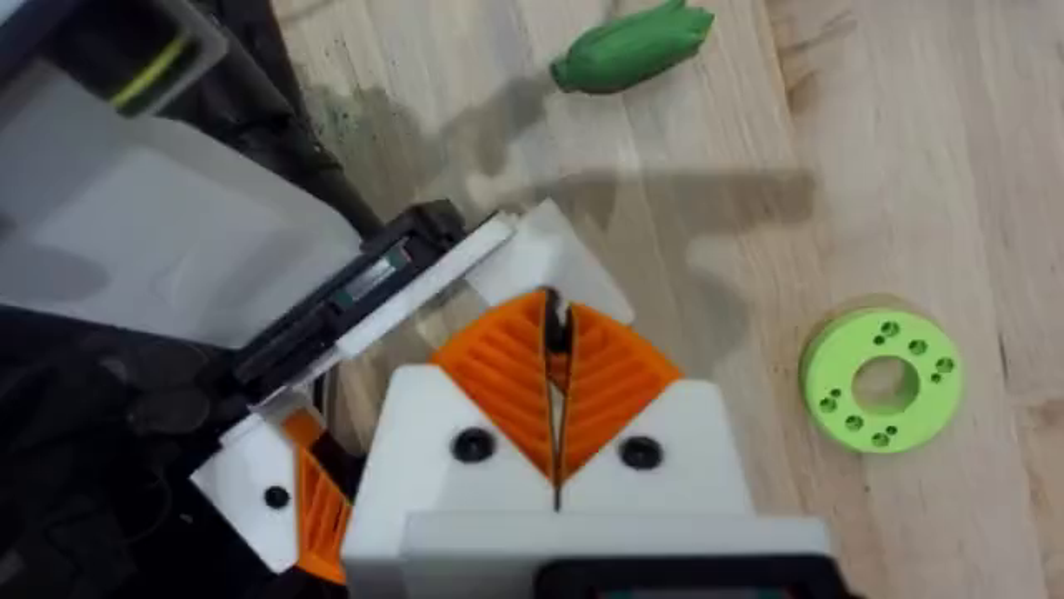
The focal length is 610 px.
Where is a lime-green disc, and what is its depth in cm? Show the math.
Position in the image: (870, 333)
Edges: (802, 380), (961, 380)
Apparent size = 961 - 802 = 159 px
Real size ~ 8.9 cm
Depth = focal length * real size / apparent size = 610 * 8.9 / 159 = 34.1 cm
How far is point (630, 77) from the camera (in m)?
0.343
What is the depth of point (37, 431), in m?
1.294
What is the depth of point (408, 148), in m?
0.388
